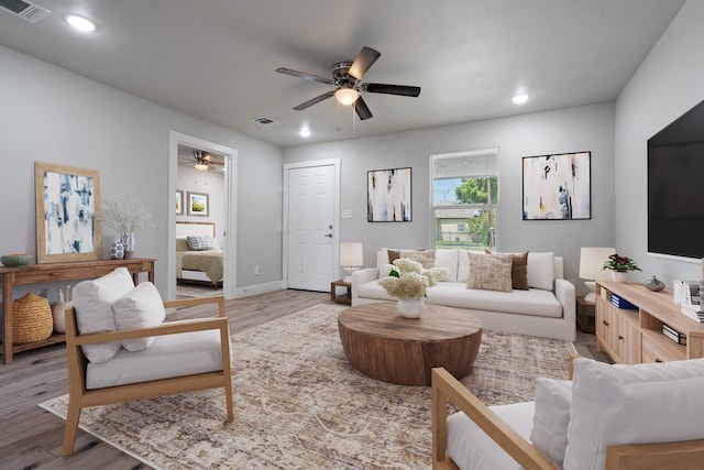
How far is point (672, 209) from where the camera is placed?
2193 millimetres

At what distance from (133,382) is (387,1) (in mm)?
2744

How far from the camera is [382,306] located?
2994 mm

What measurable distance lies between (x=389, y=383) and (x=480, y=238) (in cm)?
297

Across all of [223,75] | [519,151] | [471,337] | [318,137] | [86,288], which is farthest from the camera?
[318,137]

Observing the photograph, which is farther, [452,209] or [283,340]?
[452,209]

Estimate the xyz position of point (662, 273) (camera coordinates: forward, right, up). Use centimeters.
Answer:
(257, 243, -30)

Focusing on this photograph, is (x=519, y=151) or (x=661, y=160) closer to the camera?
(x=661, y=160)

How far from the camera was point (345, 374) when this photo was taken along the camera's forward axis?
236 centimetres

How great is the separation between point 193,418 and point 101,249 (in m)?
2.59

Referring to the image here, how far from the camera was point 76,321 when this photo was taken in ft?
5.20

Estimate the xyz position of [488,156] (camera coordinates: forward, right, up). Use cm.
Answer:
(455, 189, 108)

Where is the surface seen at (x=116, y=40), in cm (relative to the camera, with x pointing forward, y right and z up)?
(268, -192, 158)

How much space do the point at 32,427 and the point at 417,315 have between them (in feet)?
7.78

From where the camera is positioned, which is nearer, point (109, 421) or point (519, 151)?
point (109, 421)

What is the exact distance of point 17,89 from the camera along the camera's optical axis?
2.85 metres

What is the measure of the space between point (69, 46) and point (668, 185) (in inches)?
186

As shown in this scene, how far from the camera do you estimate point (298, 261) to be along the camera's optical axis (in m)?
5.89

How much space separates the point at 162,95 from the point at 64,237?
71.9 inches

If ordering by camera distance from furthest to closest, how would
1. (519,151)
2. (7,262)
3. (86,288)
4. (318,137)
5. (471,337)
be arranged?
(318,137) → (519,151) → (7,262) → (471,337) → (86,288)

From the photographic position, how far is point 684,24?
7.32 feet

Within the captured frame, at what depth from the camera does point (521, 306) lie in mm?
3279

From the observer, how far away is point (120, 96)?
365 centimetres
